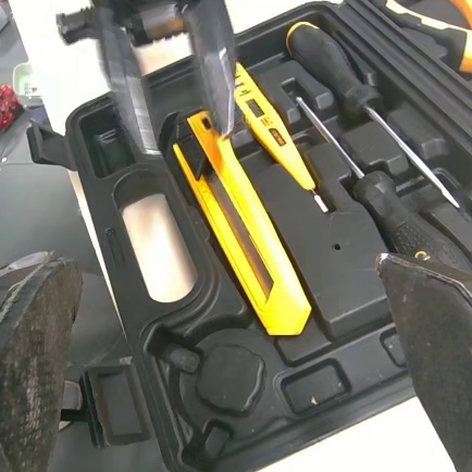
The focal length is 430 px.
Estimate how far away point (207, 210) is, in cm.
22.7
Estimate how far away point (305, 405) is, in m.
0.174
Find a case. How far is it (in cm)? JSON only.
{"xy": [239, 396], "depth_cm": 17.6}
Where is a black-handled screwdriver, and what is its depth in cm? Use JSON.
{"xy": [312, 46], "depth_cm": 25.6}
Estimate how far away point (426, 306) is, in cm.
8.0
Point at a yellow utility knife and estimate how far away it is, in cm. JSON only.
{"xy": [230, 203], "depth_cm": 21.8}
